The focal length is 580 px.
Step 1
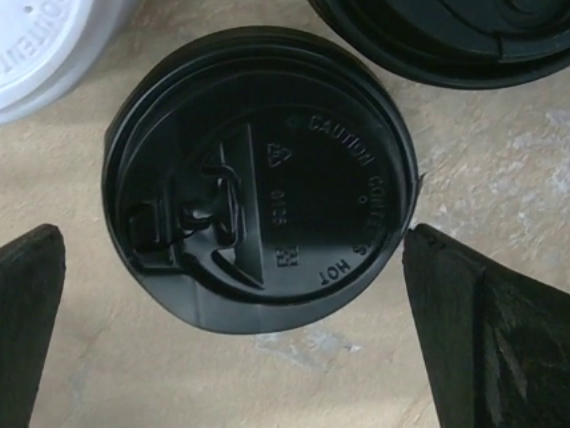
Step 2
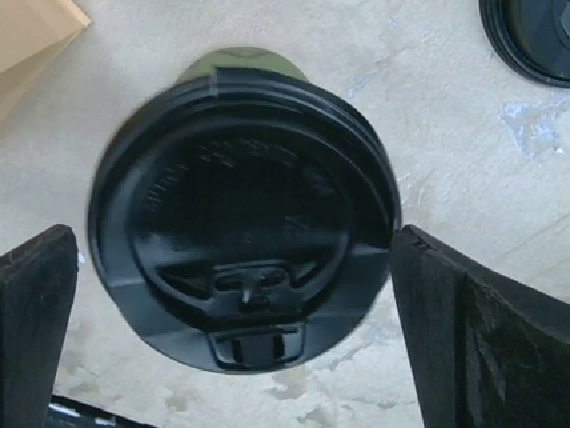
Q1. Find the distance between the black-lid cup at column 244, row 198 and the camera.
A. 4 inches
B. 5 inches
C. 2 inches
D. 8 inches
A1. B

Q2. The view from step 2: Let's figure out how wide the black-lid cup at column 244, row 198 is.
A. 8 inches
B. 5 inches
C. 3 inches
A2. C

